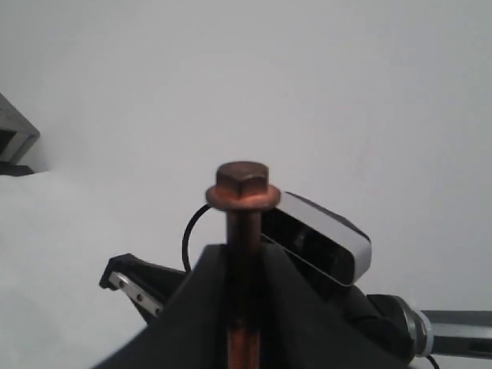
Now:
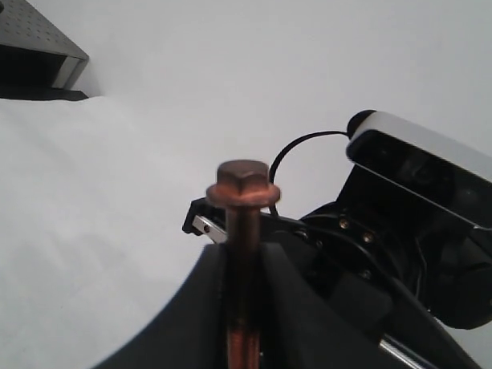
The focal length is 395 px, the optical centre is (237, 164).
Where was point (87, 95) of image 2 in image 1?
[32, 171]
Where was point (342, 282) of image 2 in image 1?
moved
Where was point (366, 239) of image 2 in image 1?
moved
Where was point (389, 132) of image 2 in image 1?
moved
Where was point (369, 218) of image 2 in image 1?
moved
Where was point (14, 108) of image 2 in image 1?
out of view
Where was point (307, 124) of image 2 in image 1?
hidden
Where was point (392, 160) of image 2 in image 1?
moved
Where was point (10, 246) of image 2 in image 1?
out of view
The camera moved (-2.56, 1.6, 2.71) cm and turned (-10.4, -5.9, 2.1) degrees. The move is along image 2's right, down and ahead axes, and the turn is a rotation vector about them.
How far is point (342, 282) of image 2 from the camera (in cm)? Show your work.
In image 1: it moved, so can't triangulate
Depth ≈ 15.9 cm
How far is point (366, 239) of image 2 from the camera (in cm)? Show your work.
In image 1: it moved, so can't triangulate
Depth ≈ 18.5 cm
